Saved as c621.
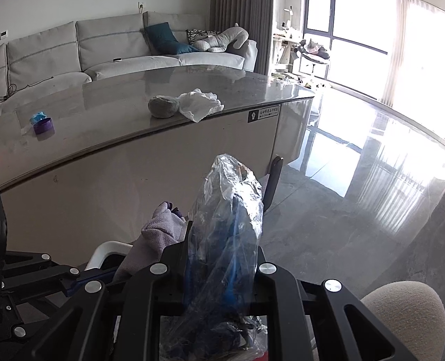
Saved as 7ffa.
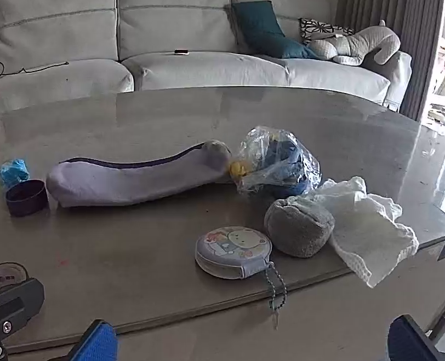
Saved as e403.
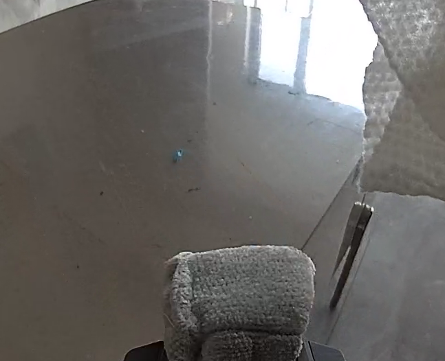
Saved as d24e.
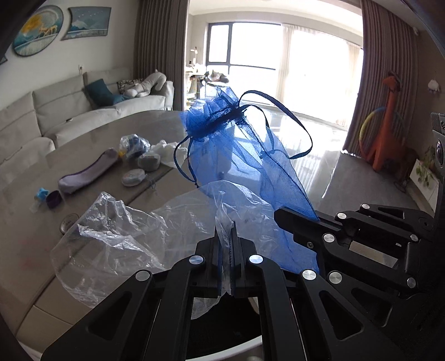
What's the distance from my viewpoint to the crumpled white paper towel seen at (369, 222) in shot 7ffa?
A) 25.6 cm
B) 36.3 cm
A) 25.6 cm
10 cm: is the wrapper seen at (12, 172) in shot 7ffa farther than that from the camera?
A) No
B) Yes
B) Yes
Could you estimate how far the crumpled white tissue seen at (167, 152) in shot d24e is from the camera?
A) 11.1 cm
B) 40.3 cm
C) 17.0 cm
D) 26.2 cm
B) 40.3 cm
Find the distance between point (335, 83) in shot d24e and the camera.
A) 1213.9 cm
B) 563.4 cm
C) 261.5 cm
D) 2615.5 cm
C) 261.5 cm
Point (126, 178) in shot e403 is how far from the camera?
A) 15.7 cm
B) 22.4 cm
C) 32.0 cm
C) 32.0 cm
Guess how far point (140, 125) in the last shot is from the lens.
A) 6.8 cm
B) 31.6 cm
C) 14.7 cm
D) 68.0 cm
D) 68.0 cm
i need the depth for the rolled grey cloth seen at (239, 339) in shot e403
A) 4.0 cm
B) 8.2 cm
B) 8.2 cm
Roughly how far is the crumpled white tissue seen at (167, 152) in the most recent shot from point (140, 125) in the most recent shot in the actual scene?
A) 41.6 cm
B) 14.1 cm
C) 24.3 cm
A) 41.6 cm
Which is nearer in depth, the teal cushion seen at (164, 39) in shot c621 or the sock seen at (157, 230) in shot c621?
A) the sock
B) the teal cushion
A) the sock
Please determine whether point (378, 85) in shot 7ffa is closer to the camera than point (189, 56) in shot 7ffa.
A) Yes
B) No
B) No
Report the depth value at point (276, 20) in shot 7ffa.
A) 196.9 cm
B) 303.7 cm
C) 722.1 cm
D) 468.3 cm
A) 196.9 cm
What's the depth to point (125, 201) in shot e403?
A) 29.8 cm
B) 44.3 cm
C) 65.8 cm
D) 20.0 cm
A) 29.8 cm
